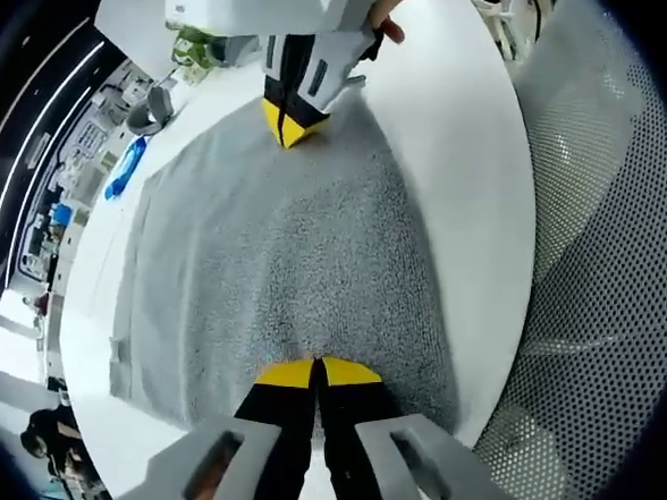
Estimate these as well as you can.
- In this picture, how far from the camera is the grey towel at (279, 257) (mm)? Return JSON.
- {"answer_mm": 144}
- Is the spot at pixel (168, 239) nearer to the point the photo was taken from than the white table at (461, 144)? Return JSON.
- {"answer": false}
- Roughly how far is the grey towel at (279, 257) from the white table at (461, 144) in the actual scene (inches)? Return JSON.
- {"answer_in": 5.7}
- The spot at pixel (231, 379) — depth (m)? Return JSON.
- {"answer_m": 0.124}
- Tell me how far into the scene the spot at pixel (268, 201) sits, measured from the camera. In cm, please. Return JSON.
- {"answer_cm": 16.7}
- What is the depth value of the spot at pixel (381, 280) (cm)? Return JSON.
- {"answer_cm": 12.2}
